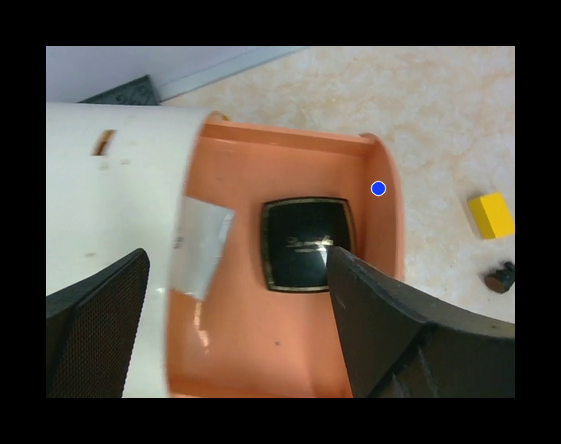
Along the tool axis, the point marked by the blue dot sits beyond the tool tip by 2.8in.
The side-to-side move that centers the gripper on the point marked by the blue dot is 3.5in right.
